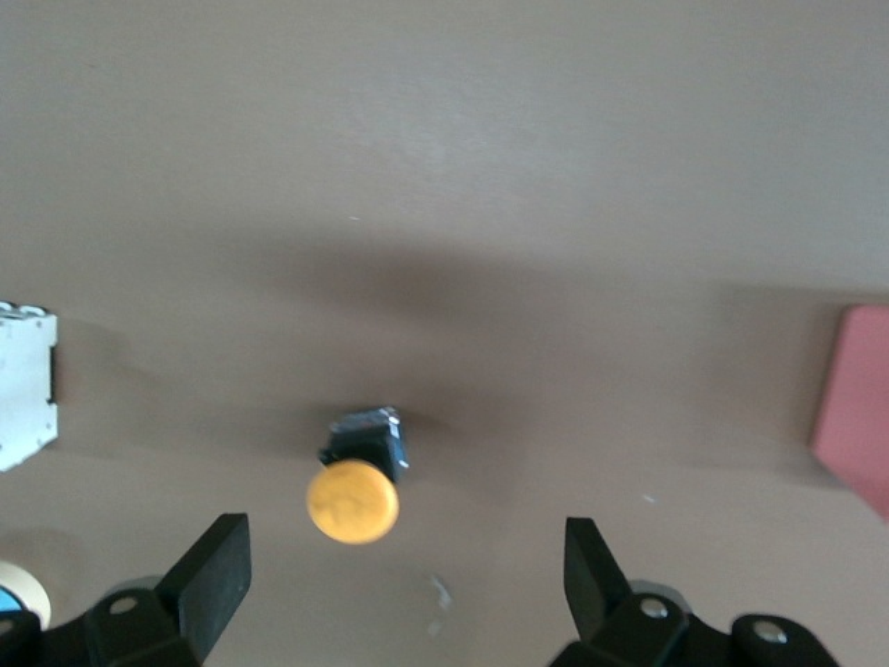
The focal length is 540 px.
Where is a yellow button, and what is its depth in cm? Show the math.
Position in the image: (350, 499)
Edges: (321, 471), (384, 534)
Apparent size = sqrt((384 - 321)^2 + (534 - 471)^2) = 89 px
True size ≈ 4.0 cm
Depth = focal length * true size / apparent size = 540 * 4.0 / 89 = 24.3 cm
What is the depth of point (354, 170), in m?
0.28
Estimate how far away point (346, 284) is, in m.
0.29
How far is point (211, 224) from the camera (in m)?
0.28
